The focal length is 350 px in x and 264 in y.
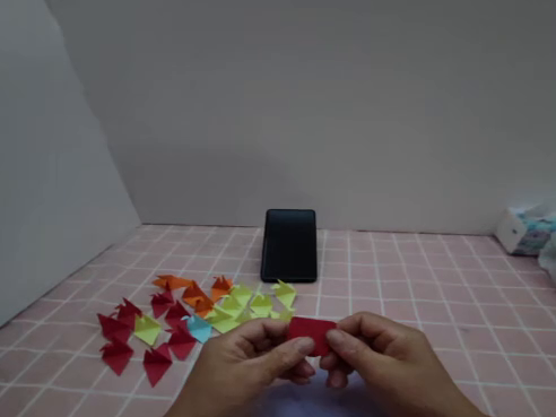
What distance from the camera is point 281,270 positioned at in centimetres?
47.0

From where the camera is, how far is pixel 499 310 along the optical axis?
388 millimetres

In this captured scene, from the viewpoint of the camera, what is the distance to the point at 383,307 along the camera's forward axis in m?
0.405

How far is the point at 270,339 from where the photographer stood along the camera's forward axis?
258mm

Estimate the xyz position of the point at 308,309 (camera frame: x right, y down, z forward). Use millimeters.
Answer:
(37, 160, 399)

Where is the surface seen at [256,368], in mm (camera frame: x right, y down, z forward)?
(-16, 144, 216)

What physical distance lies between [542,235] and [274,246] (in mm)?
389

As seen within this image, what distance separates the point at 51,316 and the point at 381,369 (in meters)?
0.396

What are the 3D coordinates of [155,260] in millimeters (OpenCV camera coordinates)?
(-190, 110, 546)

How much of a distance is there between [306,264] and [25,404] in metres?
0.357

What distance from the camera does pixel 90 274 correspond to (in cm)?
50.6

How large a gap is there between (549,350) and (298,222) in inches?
14.80

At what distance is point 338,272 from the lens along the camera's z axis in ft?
1.579

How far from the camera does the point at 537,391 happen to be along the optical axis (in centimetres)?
26.6

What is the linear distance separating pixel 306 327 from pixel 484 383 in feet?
0.639

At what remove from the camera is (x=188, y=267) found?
1.701 ft

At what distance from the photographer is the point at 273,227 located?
538 mm
